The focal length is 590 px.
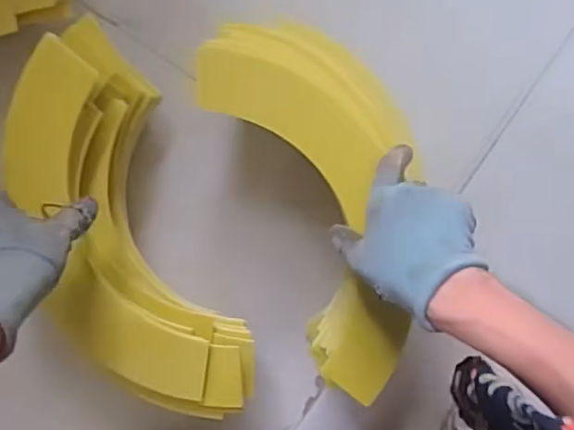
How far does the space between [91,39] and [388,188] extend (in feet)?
0.948

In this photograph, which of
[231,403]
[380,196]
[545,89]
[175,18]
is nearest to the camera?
[380,196]

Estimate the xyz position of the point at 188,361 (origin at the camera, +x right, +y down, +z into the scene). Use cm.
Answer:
(-8.8, 13.1, 52.4)

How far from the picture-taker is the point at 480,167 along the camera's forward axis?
0.628 meters

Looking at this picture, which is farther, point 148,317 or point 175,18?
point 175,18

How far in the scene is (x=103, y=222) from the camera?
0.548 metres

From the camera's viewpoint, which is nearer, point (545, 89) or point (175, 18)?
point (545, 89)

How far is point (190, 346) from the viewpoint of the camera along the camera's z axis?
525 millimetres

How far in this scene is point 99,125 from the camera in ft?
1.724

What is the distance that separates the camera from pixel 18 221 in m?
0.443

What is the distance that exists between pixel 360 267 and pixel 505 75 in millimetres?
309

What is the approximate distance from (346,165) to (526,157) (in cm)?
23.4

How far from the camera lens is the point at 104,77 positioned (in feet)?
1.706

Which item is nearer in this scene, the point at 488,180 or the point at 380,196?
the point at 380,196

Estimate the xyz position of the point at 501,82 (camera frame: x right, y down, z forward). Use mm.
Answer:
(234, -144, 643)

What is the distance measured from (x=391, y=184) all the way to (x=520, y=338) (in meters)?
0.156

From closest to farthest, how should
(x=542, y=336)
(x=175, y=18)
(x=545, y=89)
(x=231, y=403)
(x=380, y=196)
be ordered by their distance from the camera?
(x=542, y=336) → (x=380, y=196) → (x=231, y=403) → (x=545, y=89) → (x=175, y=18)

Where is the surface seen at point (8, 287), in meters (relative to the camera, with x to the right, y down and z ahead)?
(-0.186, 0.049, 0.394)

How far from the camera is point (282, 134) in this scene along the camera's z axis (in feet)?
1.691

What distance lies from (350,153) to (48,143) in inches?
10.23

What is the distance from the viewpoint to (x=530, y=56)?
24.50 inches

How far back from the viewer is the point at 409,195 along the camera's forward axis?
1.527ft

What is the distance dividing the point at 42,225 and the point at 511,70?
49.6 centimetres
